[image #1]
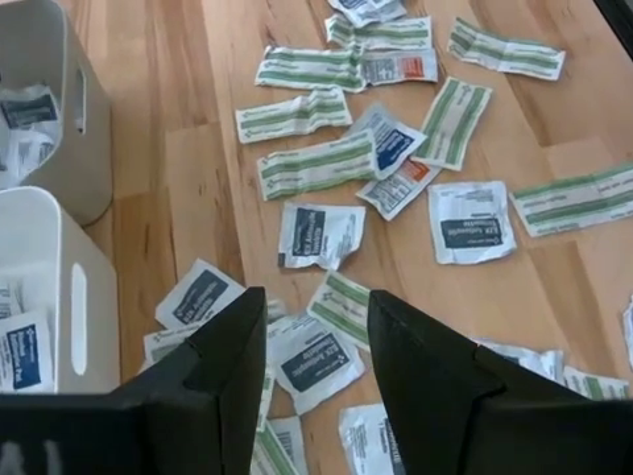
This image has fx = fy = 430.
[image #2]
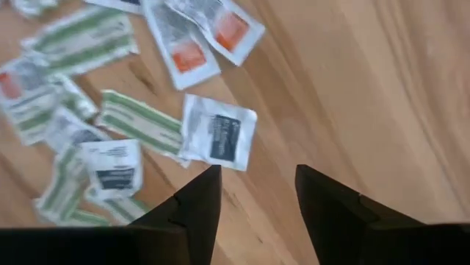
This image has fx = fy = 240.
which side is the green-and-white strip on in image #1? Right
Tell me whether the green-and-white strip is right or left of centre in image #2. Left
